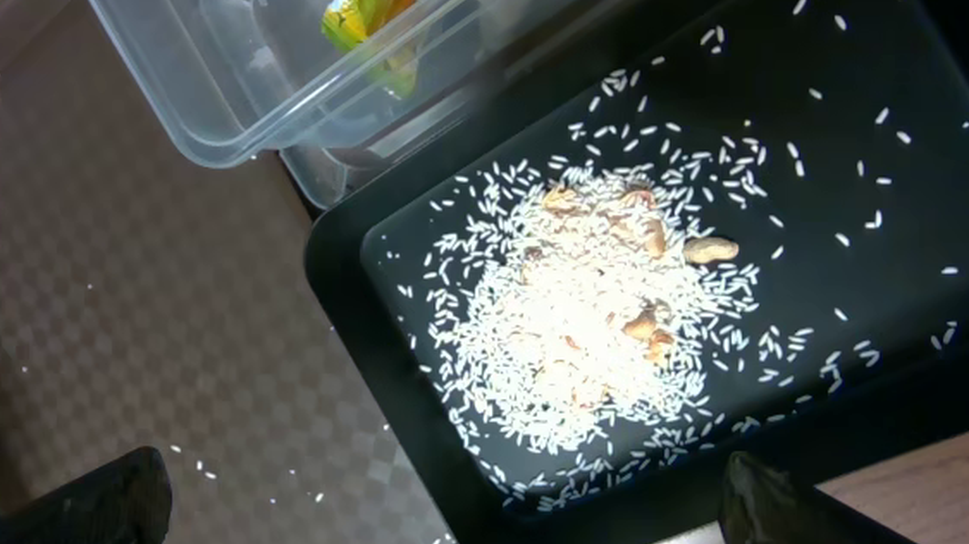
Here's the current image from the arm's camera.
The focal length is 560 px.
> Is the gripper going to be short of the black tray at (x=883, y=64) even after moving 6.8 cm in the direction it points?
Yep.
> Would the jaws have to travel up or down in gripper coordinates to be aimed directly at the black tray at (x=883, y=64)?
The gripper should go up.
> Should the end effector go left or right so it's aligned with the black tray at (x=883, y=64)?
It's right for the black tray at (x=883, y=64).
